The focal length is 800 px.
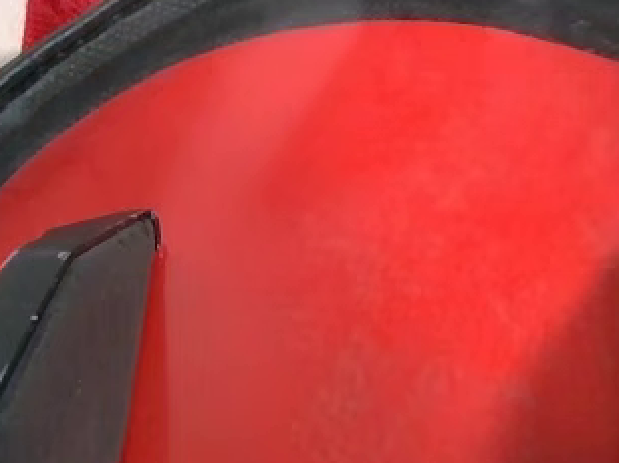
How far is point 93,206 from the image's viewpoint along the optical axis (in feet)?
0.365

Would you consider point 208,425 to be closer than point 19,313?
No

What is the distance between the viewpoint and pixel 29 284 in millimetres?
73

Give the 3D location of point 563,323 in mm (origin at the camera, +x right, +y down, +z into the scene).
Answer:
(34, 12, 105)

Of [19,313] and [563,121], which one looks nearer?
[19,313]

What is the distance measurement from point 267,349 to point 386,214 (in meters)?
0.026

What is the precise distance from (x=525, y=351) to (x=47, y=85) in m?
0.076

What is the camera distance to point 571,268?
0.357 ft

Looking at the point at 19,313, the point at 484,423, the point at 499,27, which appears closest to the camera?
the point at 19,313

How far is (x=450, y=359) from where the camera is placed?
10.2cm

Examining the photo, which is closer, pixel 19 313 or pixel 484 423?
pixel 19 313

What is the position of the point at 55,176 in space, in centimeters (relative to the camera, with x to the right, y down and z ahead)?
(-3.5, -0.8, 11.3)

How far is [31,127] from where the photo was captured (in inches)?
4.50

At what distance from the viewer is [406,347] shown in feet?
0.335

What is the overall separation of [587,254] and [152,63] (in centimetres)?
7.2

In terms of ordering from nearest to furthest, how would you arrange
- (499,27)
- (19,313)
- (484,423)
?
(19,313) < (484,423) < (499,27)

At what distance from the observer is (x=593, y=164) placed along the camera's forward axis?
118 millimetres

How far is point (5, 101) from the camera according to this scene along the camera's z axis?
0.368ft

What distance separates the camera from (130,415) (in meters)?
0.098

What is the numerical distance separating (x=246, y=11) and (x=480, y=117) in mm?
43

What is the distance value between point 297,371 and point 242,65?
52 millimetres

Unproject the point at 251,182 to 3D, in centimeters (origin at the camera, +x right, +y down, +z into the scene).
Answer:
(-0.8, -0.7, 11.5)
